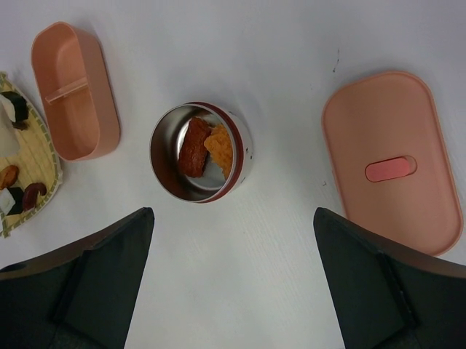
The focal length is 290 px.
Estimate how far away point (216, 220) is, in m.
0.377
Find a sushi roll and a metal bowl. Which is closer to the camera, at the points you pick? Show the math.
Sushi roll: at (10, 195), depth ≈ 49.9 cm
Metal bowl: at (207, 188), depth ≈ 36.6 cm
Comparison: 36.6 < 49.9
Answer: metal bowl
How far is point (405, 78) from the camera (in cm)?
26.8
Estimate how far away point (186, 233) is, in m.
0.398
